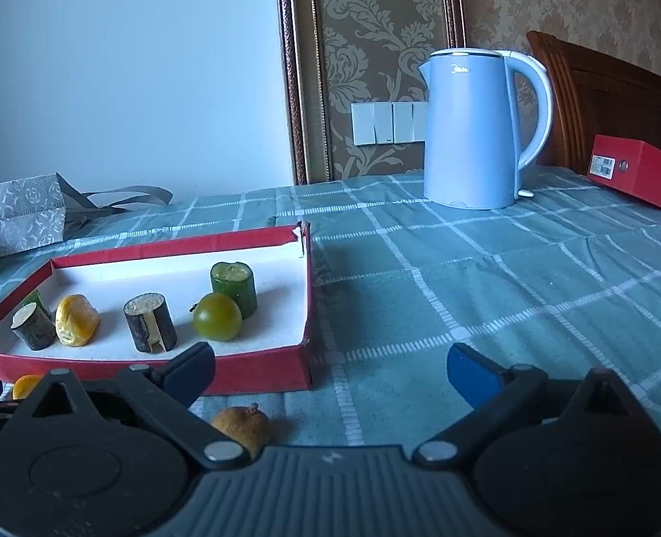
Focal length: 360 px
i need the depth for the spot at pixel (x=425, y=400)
Roughly 0.195 meters
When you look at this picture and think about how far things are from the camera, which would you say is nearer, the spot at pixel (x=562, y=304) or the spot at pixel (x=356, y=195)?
The spot at pixel (x=562, y=304)
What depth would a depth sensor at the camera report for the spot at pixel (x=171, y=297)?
Roughly 0.312 meters
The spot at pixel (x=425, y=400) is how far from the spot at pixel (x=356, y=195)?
Roughly 0.427 meters
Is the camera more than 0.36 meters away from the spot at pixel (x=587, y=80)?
Yes
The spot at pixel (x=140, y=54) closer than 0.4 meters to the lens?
No
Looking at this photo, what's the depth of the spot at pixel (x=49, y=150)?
Roughly 0.657 meters
